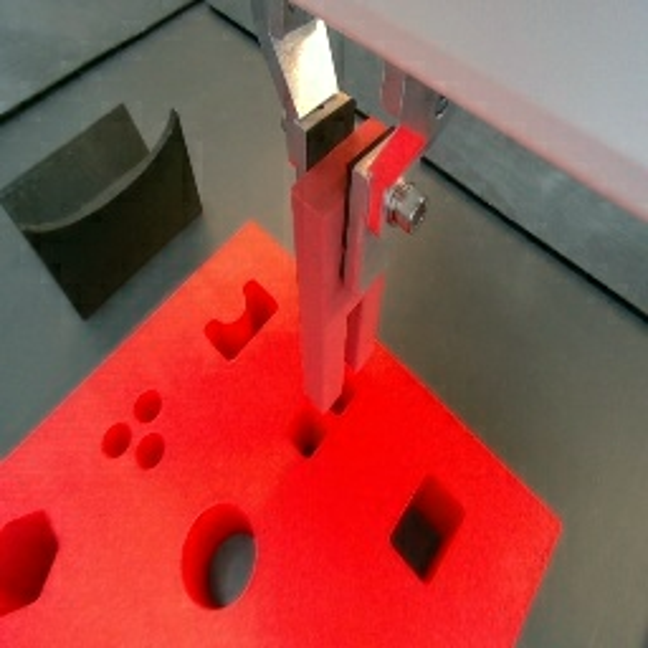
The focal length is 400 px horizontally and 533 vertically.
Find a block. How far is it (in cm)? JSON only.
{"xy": [378, 517], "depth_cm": 19.4}
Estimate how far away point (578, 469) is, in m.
0.25
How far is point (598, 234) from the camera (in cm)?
30.4
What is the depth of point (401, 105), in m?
0.10
